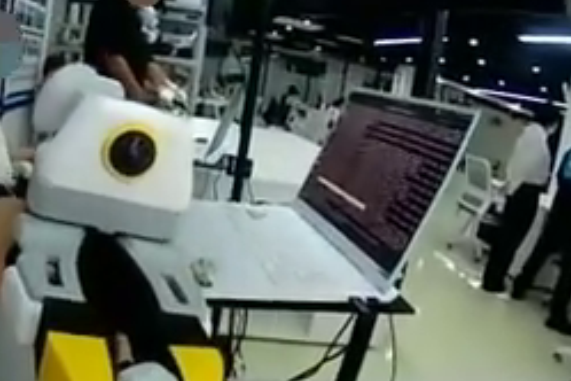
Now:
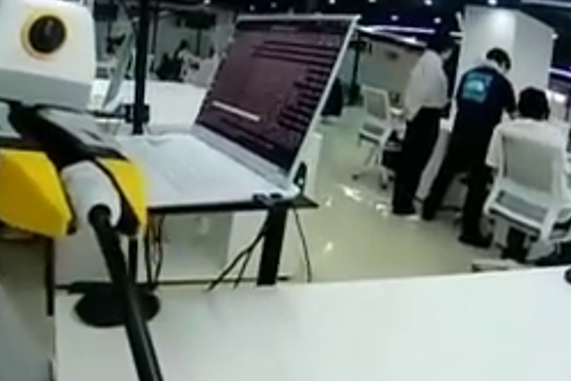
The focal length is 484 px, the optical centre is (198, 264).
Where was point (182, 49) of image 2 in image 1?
[290, 94]
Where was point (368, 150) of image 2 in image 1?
[465, 220]
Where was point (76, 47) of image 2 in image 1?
[166, 166]
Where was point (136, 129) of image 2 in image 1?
[236, 191]
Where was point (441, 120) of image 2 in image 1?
[540, 196]
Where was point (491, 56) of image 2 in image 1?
out of view
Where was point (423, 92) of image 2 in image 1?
[525, 167]
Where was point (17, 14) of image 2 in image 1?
[98, 127]
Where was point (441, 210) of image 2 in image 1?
[531, 289]
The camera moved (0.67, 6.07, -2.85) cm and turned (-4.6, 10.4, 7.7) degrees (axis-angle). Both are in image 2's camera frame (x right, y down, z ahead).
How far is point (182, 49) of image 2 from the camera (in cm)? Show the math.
In image 1: (290, 94)
Lens distortion: too large to triangulate
Estimated depth ≈ 451.1 cm
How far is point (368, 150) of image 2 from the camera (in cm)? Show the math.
In image 1: (465, 220)
Lens distortion: too large to triangulate
Estimated depth ≈ 462.5 cm
